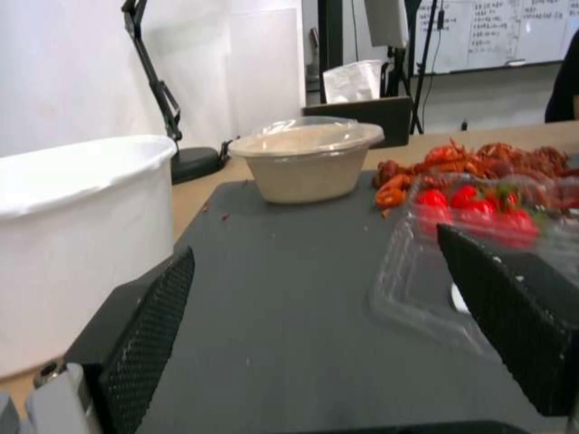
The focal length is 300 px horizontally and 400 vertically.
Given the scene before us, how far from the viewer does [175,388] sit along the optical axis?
16.9 cm

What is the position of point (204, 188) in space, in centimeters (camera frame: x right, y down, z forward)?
(-14.4, -4.0, 50.8)

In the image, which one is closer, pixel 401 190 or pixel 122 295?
pixel 122 295

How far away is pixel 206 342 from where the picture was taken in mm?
199

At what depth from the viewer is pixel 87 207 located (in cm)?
18.3

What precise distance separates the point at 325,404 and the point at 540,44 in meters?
3.050

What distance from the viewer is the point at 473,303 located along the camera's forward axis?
0.322 ft

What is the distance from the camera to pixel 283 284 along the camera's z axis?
0.805 ft

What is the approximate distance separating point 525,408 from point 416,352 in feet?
0.169

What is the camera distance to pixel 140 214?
0.727 ft

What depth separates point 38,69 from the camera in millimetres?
710

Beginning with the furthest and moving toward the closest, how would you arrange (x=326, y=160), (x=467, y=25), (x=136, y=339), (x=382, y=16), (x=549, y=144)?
(x=467, y=25), (x=382, y=16), (x=549, y=144), (x=326, y=160), (x=136, y=339)

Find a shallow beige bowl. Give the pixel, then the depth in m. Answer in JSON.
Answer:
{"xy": [307, 163], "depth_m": 0.347}

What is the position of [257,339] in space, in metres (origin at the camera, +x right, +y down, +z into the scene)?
(-0.021, 0.060, 0.196)

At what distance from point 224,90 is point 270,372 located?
61.7 cm

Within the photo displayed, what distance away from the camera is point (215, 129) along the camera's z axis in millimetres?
721

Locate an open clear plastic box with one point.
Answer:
[423,272]

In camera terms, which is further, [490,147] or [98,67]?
[98,67]

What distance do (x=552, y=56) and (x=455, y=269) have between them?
309.9cm
